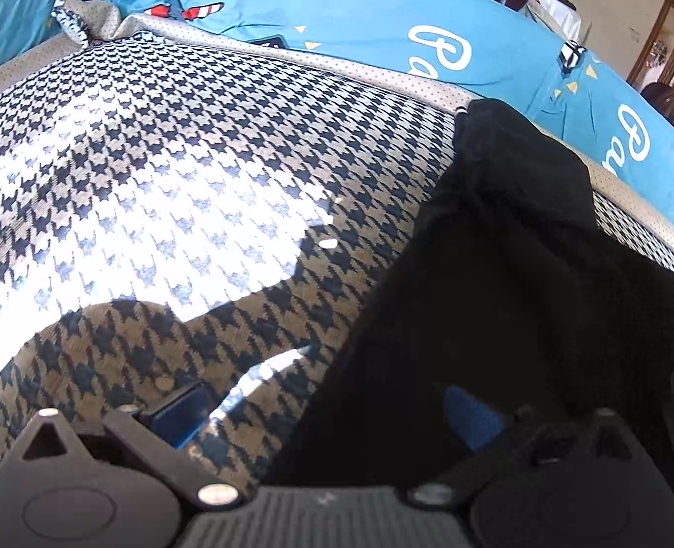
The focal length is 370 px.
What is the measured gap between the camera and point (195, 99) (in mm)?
309

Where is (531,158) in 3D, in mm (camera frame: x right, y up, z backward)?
(207, 125, -336)

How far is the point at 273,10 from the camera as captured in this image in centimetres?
39.1

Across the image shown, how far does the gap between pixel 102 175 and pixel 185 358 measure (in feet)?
0.537

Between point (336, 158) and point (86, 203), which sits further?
point (336, 158)

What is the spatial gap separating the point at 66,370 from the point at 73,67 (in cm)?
41.9

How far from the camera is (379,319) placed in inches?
7.45

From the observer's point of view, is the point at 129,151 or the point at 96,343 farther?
the point at 129,151

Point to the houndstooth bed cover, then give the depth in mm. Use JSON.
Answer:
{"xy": [146, 183], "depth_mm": 227}

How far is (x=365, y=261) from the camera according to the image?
0.232 m

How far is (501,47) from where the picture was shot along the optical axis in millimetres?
378

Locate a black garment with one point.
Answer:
[538,282]

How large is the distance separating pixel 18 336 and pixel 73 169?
144mm

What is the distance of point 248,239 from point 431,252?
0.116 metres

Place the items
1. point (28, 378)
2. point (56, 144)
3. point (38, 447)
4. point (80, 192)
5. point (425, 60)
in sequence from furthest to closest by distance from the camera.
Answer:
1. point (425, 60)
2. point (56, 144)
3. point (80, 192)
4. point (28, 378)
5. point (38, 447)

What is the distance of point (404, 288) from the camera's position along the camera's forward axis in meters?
0.205

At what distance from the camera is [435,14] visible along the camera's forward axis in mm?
375

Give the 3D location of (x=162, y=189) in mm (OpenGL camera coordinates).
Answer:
(-119, 60, -226)

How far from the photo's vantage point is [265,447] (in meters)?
0.145
